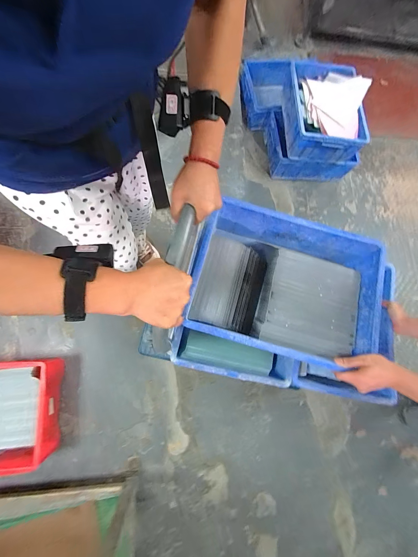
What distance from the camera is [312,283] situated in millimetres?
677

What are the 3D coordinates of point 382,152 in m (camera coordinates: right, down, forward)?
(1.145, -0.832, 1.649)

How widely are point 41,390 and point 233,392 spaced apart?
2.453 feet

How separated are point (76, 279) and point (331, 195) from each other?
157.7 cm

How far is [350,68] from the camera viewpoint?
1.270 meters

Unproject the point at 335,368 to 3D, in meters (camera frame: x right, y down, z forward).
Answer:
(0.291, 0.208, 0.572)

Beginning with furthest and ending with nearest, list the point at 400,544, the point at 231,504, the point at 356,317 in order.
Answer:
the point at 400,544 > the point at 231,504 > the point at 356,317

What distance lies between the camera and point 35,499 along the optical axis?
84.2cm

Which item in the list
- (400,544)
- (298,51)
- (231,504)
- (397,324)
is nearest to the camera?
(397,324)

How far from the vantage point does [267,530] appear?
3.295 ft

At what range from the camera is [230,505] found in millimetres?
1014

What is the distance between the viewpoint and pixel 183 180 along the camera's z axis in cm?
37.0

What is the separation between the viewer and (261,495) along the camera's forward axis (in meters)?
1.034

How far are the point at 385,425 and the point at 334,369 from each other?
1.008 metres

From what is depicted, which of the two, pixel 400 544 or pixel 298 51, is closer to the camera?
pixel 400 544

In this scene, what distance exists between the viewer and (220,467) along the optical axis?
40.73 inches

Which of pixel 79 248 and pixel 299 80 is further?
pixel 299 80

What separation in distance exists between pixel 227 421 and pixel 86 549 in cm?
59.8

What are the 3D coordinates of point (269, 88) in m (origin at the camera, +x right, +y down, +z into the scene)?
(0.365, -1.149, 1.504)

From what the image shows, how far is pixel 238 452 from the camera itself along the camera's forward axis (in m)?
1.059

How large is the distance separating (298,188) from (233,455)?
1395mm

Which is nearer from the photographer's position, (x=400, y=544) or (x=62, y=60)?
(x=62, y=60)

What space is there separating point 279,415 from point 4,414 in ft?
3.533
